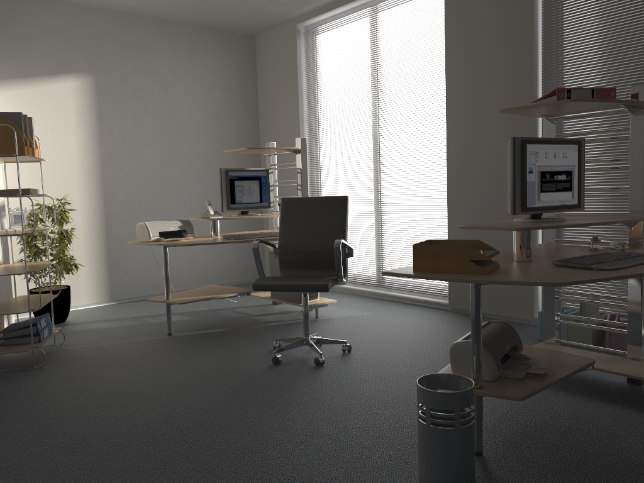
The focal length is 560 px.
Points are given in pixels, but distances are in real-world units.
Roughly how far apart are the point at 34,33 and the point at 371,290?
4054 millimetres

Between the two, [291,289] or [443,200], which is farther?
[443,200]

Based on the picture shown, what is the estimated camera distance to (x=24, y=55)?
16.9 ft

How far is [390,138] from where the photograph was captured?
5.34 metres

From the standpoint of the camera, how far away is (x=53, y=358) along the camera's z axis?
3.83 m

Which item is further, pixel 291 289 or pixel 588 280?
pixel 291 289

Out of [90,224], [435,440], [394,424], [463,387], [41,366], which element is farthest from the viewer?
[90,224]

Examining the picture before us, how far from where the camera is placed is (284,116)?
6467 mm

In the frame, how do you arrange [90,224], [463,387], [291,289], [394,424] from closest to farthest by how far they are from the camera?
[463,387]
[394,424]
[291,289]
[90,224]

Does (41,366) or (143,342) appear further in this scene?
(143,342)

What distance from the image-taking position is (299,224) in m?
3.88

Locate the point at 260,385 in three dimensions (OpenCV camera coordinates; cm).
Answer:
(-35, 81, 315)

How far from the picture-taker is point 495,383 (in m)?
2.26

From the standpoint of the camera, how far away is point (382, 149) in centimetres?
559

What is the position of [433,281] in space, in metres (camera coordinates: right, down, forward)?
(1.02, 0.37, 5.11)

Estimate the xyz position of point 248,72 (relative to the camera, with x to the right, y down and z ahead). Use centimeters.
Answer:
(-89, -204, 672)

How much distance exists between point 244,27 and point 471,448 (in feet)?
18.5

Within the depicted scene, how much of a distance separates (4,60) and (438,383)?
4.92m

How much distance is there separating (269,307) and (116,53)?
9.98 feet

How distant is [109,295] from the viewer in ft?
18.9

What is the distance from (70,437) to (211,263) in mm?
4025

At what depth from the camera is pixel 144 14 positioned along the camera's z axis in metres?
5.83

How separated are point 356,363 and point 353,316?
1.30 m
